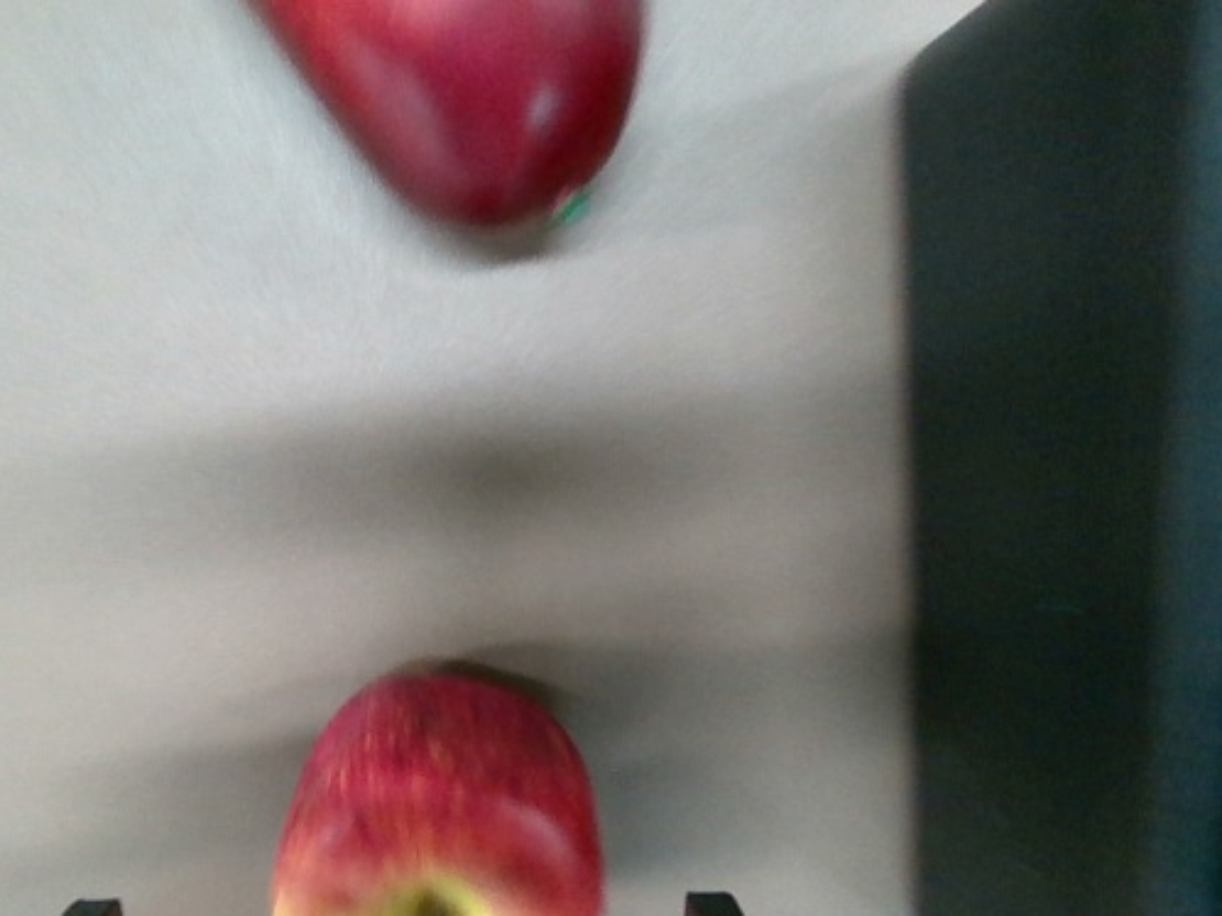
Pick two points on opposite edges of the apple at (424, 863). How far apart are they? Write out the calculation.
Physical span ≈ 6.3 cm
Opposite edges: (282, 828), (600, 907)
Span in the image = √((600 - 282)² + (907 - 828)²) = 328 px
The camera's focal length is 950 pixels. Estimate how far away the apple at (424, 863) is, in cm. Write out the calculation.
Distance = focal length · physical span / span in the image = 950 · 6.3 / 328 = 18.2 cm
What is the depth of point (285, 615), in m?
0.22
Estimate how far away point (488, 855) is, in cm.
17.1
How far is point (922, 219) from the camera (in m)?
0.19
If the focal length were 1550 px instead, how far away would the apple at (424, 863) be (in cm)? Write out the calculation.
Distance = focal length · physical span / span in the image = 1550 · 6.3 / 328 = 29.8 cm
